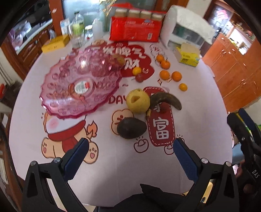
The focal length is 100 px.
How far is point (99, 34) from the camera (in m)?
0.449
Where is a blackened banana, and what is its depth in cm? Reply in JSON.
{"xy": [166, 100], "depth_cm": 31.8}
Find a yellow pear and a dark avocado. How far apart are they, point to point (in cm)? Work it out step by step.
Yellow pear: at (138, 101), depth ~ 26.4 cm
Dark avocado: at (131, 128), depth ~ 24.5 cm
Difference in the image plane ~ 7.0 cm
Depth difference = 26.4 - 24.5 = 1.9 cm
Total distance = sqrt(difference in the image plane**2 + depth difference**2) = sqrt(7.0**2 + 1.9**2) = 7.3 cm
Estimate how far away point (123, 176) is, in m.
0.231
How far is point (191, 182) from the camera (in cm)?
23.0
